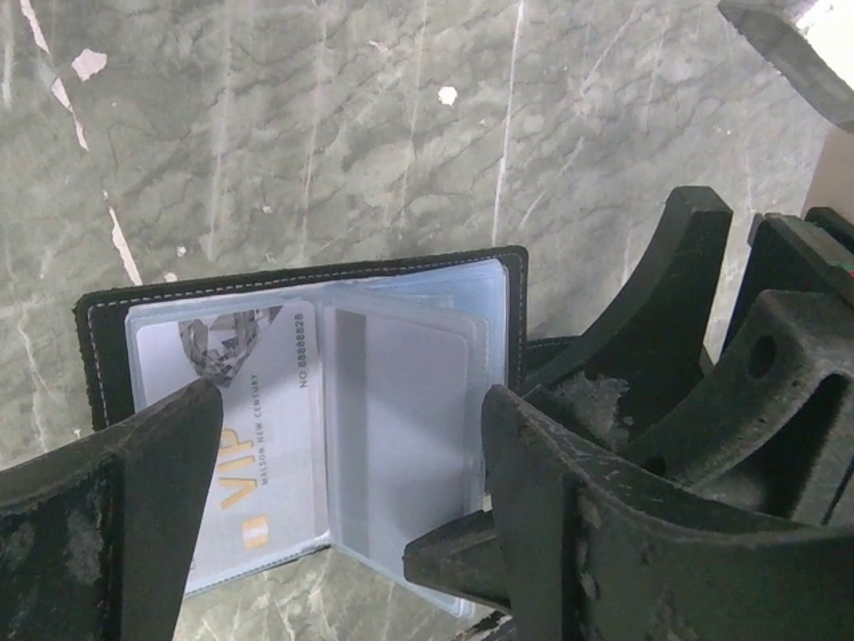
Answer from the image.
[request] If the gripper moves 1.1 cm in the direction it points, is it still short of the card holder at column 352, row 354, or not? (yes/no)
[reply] yes
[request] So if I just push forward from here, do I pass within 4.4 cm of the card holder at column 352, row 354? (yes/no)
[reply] yes
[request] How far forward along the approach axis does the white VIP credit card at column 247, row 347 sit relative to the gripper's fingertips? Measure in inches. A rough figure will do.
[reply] approx. 1 in
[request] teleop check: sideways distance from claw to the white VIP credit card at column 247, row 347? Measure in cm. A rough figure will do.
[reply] left 3 cm
